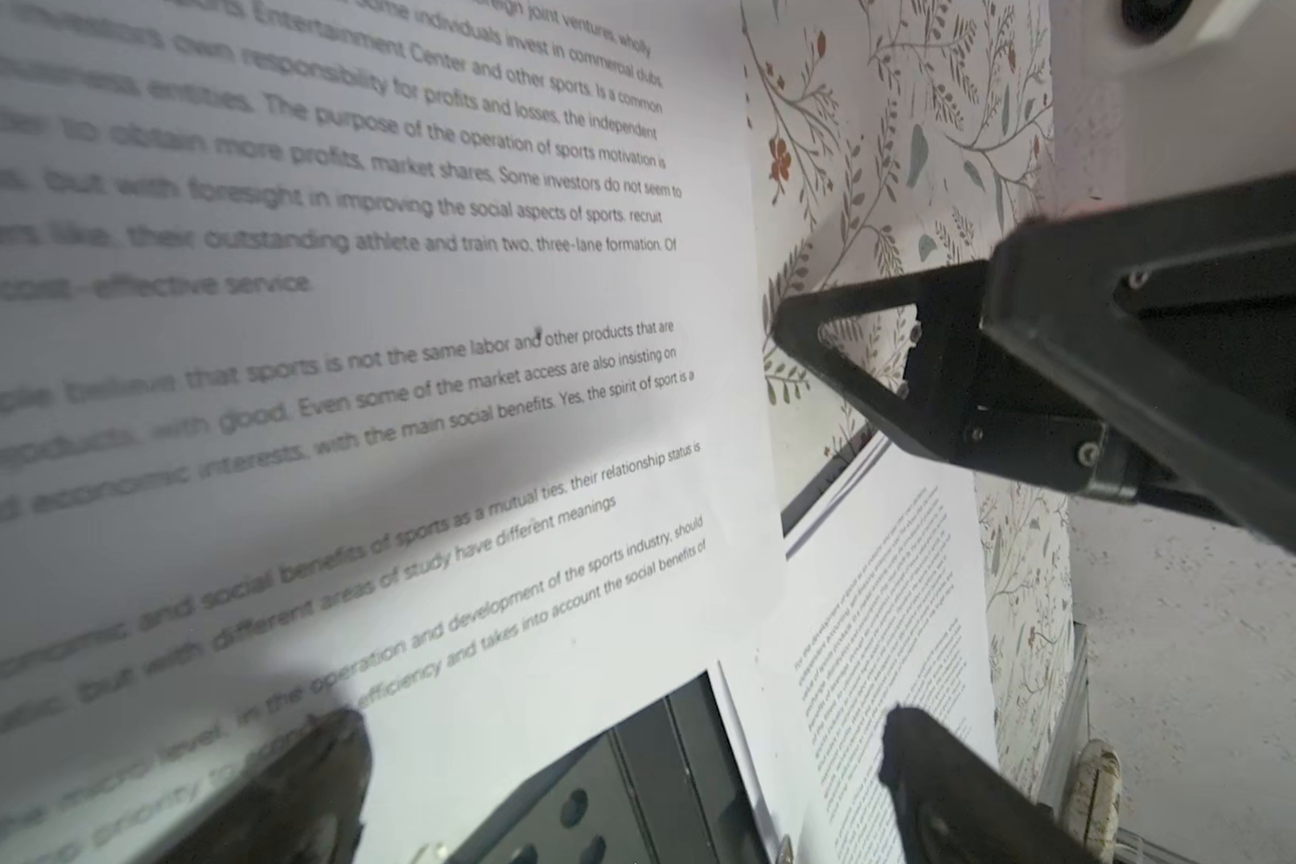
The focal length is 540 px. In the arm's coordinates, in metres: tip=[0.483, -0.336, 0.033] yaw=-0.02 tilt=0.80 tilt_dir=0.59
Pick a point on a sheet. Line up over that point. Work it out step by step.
Sheet: pixel (339, 410)
Going straight down, the gripper lands at: (530, 670)
Gap right in the picture ~ -0.037 m
Gap up in the picture ~ 0.054 m
Picture right, in the arm's axes = (cos(yaw), sin(yaw)) = (cos(-0.02), sin(-0.02)) = (1.000, -0.020)
Picture up, in the arm's axes = (-sin(yaw), cos(yaw)) = (0.020, 1.000)
Move = gap right * picture right + gap up * picture up = -0.037 * (1.000, -0.020) + 0.054 * (0.020, 1.000) = (-0.036, 0.055) m
New position = tip + move = (0.483, -0.336) + (-0.036, 0.055) = (0.447, -0.281) m
Length of the move = sqrt((-0.036)**2 + 0.055**2) = 0.066 m
Lined up already (within 0.02 m)? 0.066 >= 0.02, so no
